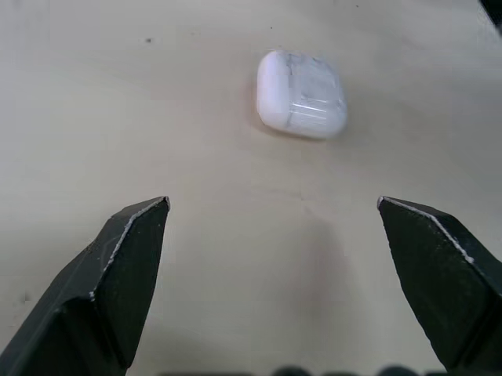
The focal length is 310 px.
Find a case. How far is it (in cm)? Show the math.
Position in the image: (301, 95)
Opposite edges: (257, 87), (346, 102)
Size in pixels = √((346 - 257)² + (102 - 87)²) = 90 px
Physical size ≈ 4.4 cm
Depth = focal length · physical size / size in pixels = 310 · 4.4 / 90 = 15.2 cm
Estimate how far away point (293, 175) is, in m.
0.135
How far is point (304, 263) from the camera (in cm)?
11.0
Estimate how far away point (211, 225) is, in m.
0.111
